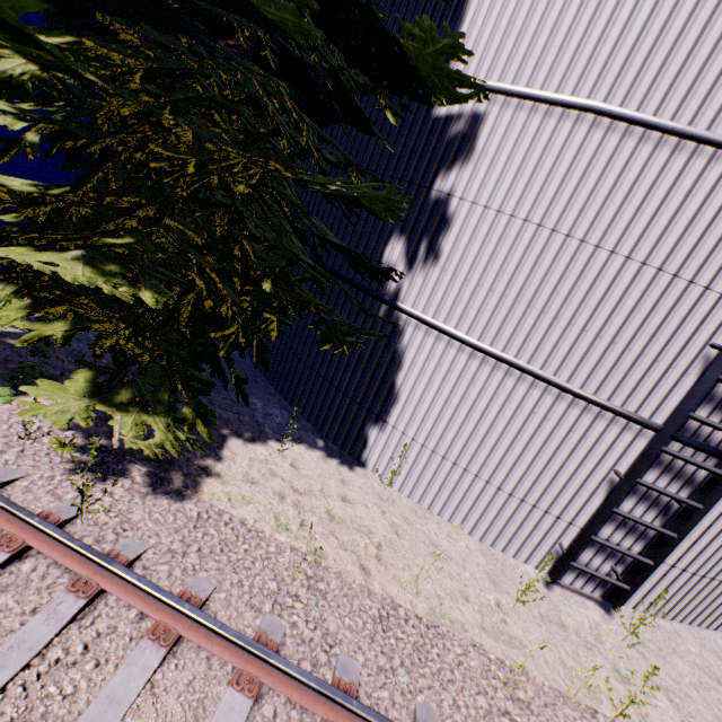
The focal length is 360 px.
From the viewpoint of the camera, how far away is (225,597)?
339 centimetres

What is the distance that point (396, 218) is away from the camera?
498cm

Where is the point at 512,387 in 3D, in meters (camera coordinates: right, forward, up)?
(2.16, 5.14, -0.38)

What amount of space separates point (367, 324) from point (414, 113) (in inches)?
127

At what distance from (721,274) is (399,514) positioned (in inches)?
202

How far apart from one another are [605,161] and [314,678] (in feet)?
19.9

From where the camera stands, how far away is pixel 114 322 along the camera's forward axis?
5008 millimetres

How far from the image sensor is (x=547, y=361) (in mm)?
4914

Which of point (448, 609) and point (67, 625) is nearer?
point (67, 625)

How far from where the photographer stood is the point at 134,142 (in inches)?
167

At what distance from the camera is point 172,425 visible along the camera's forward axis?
447 cm

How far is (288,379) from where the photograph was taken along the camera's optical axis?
732 cm

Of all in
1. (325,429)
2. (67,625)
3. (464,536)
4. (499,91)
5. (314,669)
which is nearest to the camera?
(67,625)

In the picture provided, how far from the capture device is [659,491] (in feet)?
15.1

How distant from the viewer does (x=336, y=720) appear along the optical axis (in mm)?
2809

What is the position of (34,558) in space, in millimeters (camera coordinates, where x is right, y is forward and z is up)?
(-2811, 3107, -1704)

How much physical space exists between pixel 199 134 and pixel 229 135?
53cm

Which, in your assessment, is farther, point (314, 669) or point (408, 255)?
point (408, 255)

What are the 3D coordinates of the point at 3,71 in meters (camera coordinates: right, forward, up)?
(-3.51, 3.54, 2.84)

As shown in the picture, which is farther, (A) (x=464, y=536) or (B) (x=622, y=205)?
(A) (x=464, y=536)

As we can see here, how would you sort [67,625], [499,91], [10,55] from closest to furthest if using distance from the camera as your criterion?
[67,625]
[10,55]
[499,91]

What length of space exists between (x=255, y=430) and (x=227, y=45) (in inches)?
237

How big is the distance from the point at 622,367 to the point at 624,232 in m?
1.66
